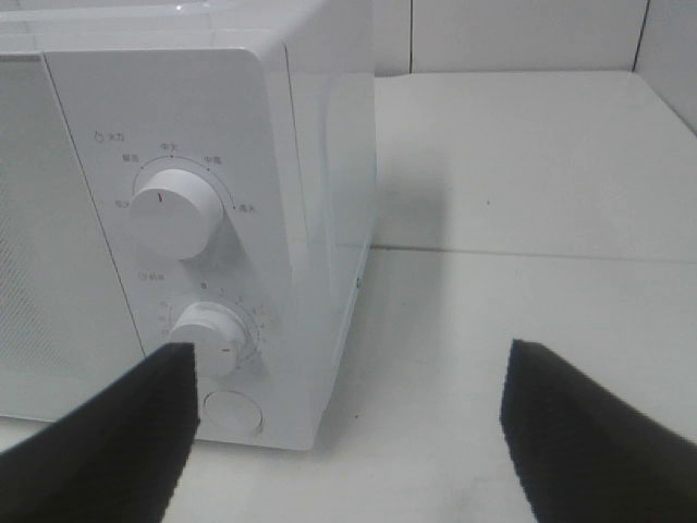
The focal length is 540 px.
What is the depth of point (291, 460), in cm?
34.4
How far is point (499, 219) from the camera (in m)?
0.585
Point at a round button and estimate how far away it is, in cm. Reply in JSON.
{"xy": [229, 409], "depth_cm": 32.0}
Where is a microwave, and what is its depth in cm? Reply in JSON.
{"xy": [187, 142], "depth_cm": 23.2}
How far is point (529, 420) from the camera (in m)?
0.106
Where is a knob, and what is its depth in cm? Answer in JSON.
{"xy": [178, 211], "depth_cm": 23.3}
